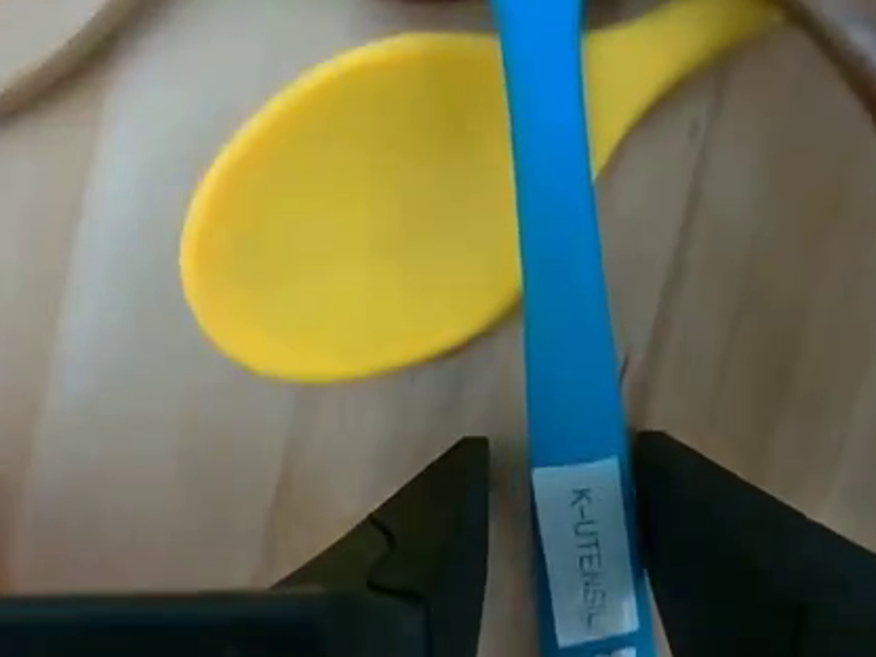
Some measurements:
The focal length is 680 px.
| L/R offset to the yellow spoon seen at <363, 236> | Left: 3.1 cm. |
